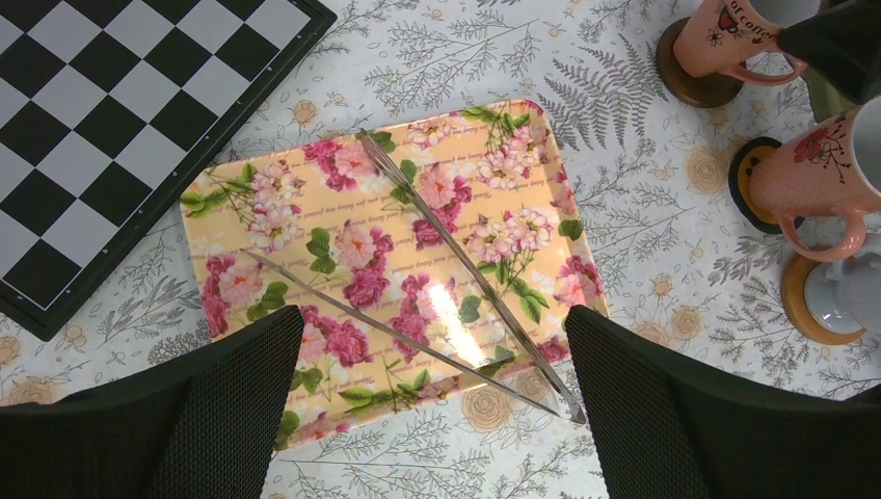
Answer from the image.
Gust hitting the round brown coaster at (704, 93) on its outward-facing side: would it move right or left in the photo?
left
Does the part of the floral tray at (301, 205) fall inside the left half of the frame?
yes
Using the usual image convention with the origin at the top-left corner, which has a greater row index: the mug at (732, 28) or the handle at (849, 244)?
the handle
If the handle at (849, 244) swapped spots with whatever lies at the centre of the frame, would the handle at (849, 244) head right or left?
left
